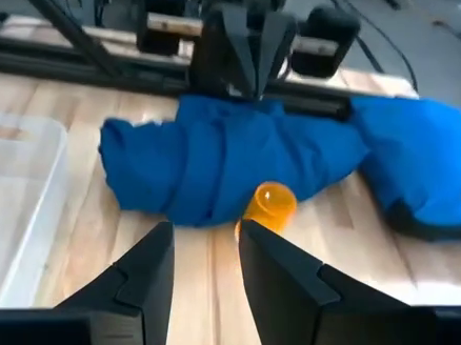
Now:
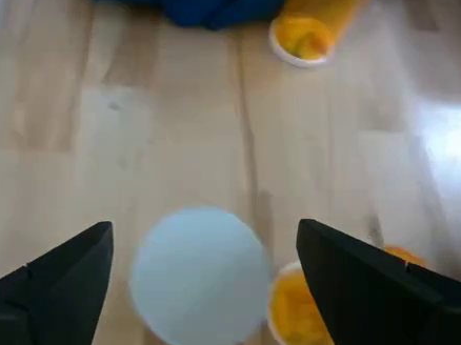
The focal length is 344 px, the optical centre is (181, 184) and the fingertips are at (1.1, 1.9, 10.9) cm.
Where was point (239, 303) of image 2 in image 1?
out of view
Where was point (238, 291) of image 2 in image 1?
out of view
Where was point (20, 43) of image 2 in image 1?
[71, 234]
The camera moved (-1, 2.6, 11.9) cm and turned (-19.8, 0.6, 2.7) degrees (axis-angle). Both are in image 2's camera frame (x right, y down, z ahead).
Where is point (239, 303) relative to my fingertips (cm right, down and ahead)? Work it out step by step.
In image 1: out of view, so can't triangulate
Estimated depth ~ 11.2 cm
Right of the camera = (x - centre x) * depth / focal length = (239 - 181) * 11.2 / 344 = 1.9 cm
Down from the camera = (y - centre y) * depth / focal length = (303 - 184) * 11.2 / 344 = 3.9 cm
From the fingertips = (right, down, depth) - fingertips = (1.9, 3.9, 11.2) - (1.1, 1.9, 10.9) = (0.8, 2.0, 0.3) cm
Would closing now pinch that exact spot? no
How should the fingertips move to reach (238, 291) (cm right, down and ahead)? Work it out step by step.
In image 1: out of view, so can't triangulate
Estimated depth ~ 11.3 cm
Right of the camera = (x - centre x) * depth / focal length = (238 - 181) * 11.3 / 344 = 1.9 cm
Down from the camera = (y - centre y) * depth / focal length = (291 - 184) * 11.3 / 344 = 3.5 cm
From the fingertips = (right, down, depth) - fingertips = (1.9, 3.5, 11.3) - (1.1, 1.9, 10.9) = (0.8, 1.6, 0.4) cm
Would closing now pinch that exact spot? maybe
